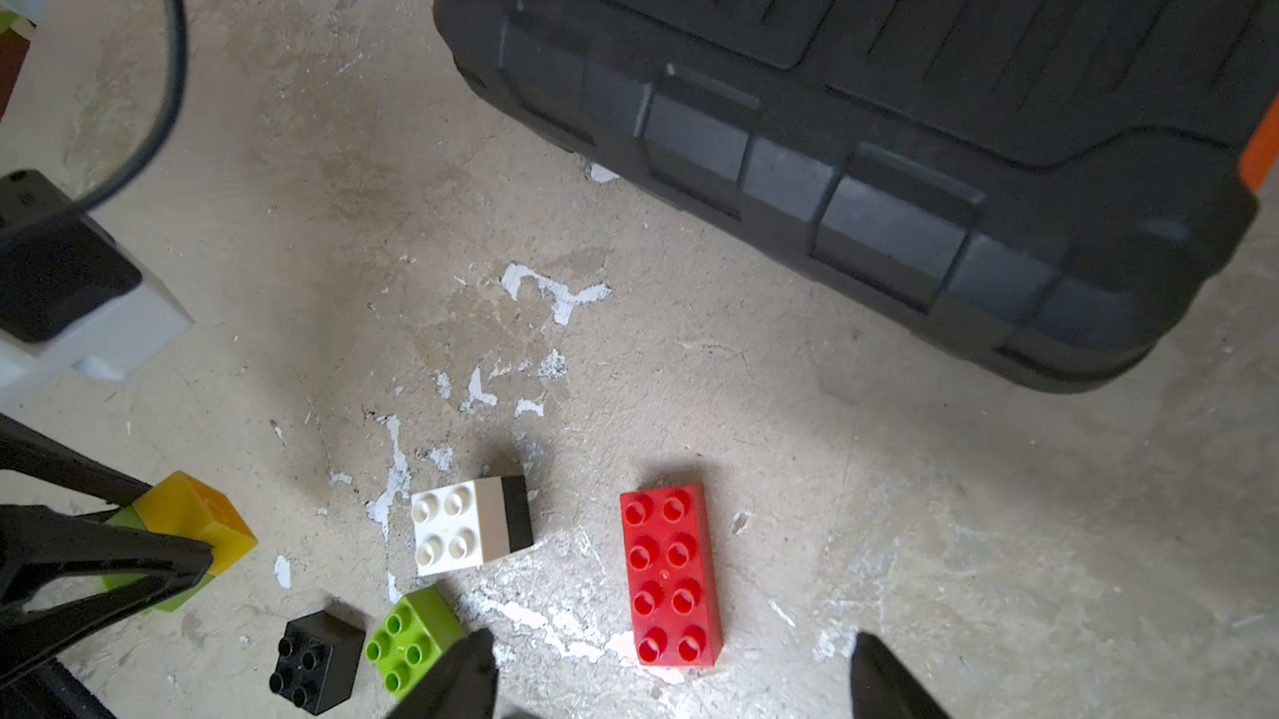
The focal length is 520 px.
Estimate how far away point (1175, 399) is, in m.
0.181
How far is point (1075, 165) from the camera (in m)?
0.130
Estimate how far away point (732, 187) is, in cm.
16.9
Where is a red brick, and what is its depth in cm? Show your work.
Position in the image: (670, 573)
Endpoints: (629, 585), (715, 574)
Size in pixels = sqrt((715 - 629)**2 + (585 - 574)**2) = 87 px
Actual size ~ 3.5 cm
Distance = focal length * actual size / size in pixels = 520 * 3.5 / 87 = 20.9 cm
